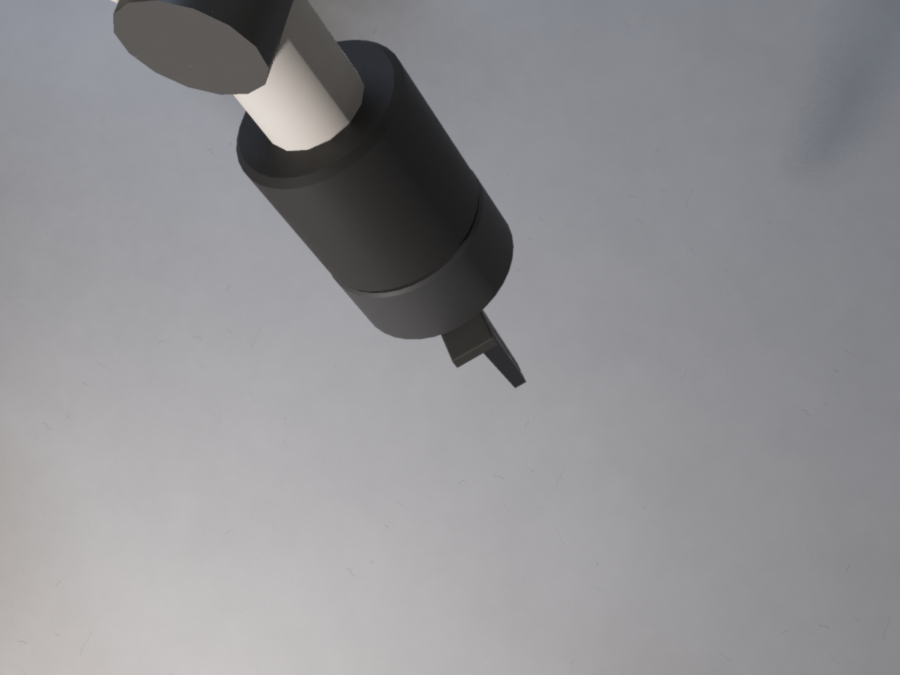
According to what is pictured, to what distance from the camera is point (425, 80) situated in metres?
0.96

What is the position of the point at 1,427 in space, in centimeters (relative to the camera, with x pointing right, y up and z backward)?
(-27.7, -5.6, -86.9)

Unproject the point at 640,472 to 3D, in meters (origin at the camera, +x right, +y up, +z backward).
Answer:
(0.117, -0.082, -0.861)

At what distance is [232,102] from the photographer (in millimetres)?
949

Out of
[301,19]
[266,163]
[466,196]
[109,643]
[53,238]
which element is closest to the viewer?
[301,19]

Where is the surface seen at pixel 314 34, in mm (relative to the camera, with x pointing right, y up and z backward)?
(-49, 109, -507)

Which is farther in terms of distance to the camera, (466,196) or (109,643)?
(109,643)

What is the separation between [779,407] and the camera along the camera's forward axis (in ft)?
2.87

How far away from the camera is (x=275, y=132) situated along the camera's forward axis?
528 millimetres

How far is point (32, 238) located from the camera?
914 mm

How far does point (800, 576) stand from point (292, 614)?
303 millimetres

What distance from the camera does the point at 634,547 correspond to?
845 millimetres

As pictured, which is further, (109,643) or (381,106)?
(109,643)

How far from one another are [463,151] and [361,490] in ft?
0.79

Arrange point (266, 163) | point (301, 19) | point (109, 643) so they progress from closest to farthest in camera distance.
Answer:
point (301, 19)
point (266, 163)
point (109, 643)

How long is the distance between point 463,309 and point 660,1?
46.5 centimetres

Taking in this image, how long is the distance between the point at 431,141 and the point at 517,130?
1.318ft

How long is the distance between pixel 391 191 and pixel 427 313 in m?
0.07

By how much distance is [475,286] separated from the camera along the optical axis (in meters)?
0.59

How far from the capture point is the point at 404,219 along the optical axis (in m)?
0.55

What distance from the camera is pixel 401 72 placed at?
1.763ft

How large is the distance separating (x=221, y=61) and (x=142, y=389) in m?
0.43

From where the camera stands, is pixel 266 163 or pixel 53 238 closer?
pixel 266 163
